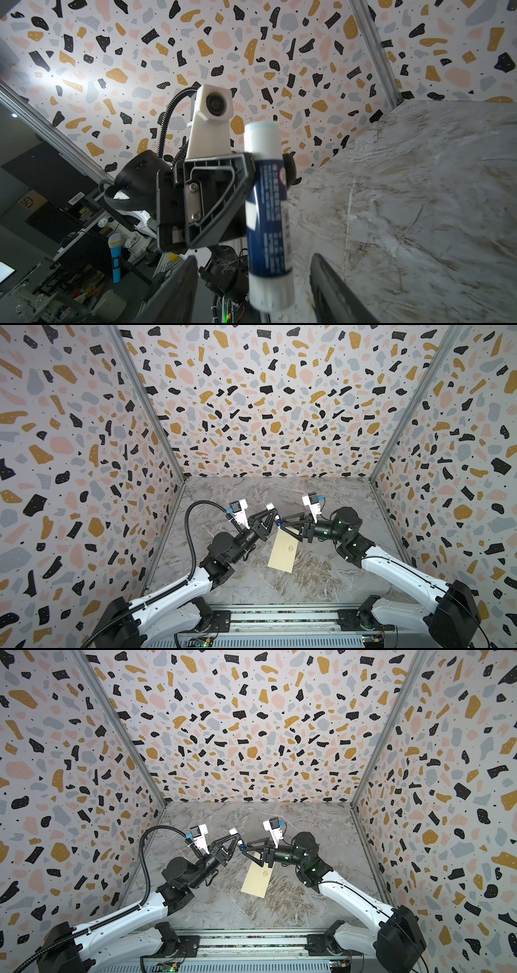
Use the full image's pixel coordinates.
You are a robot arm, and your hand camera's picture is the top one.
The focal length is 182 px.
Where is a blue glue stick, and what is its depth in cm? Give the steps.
Location: (267, 217)
Edges: (245, 218), (288, 216)
Size in the image = √((288 − 245)² + (218 − 216)²) = 43 px
Real size ≈ 2.3 cm
Distance = focal length × real size ÷ size in the image = 182 × 2.3 ÷ 43 = 9.7 cm
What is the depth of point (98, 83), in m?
0.59
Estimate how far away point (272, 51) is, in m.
0.63
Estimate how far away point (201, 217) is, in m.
0.14
